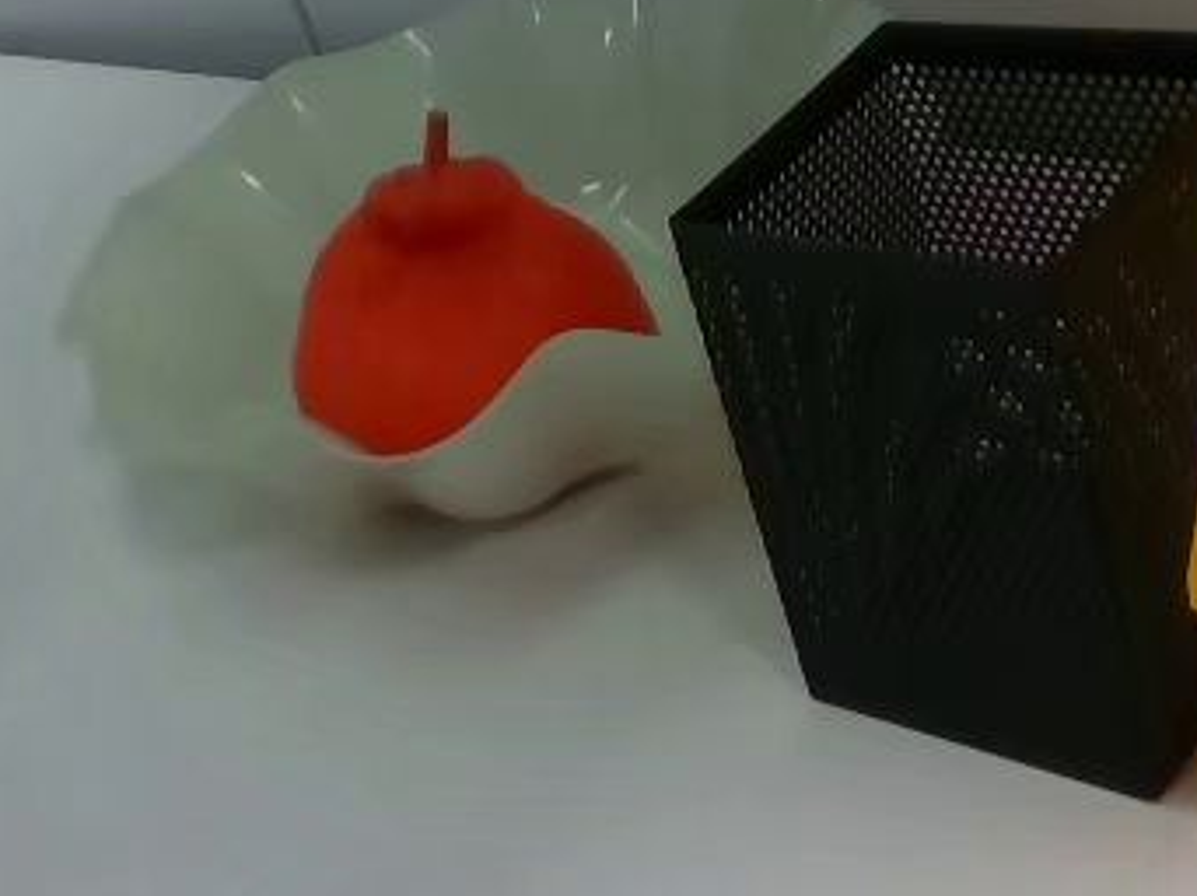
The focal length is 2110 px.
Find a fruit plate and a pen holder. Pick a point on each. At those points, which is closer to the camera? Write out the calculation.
Fruit plate: pixel (614, 85), depth ~ 58.1 cm
Pen holder: pixel (957, 274), depth ~ 32.2 cm
Depths: 32.2 < 58.1
Closer to the camera: pen holder
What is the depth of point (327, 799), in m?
0.431
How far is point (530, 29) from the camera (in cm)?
59.0
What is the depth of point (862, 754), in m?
0.393
